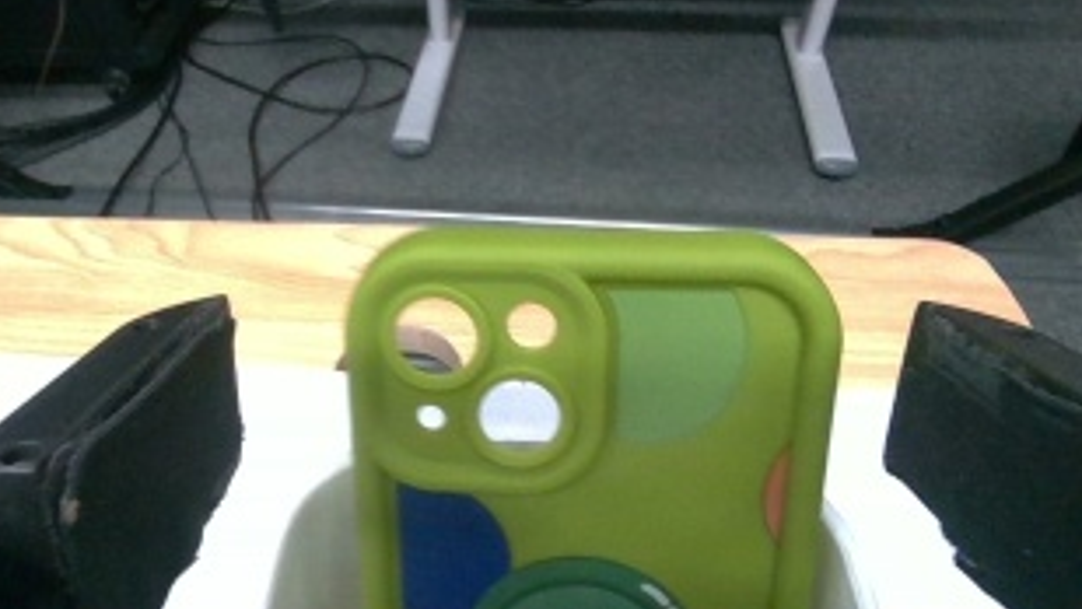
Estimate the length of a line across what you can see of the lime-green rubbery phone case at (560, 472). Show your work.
True span ≈ 7.5 cm
Endpoints: (355, 472), (821, 472)
Span in pixels = 821 - 355 = 466 px
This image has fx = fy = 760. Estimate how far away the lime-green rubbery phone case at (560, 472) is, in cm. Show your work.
Depth = focal length · true span / span in pixels = 760 · 7.5 / 466 = 12.2 cm
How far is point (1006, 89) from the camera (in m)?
1.50
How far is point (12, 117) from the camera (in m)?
1.45
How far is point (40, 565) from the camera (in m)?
0.06
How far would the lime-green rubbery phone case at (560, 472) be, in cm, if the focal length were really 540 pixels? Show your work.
Depth = focal length · true span / span in pixels = 540 · 7.5 / 466 = 8.7 cm
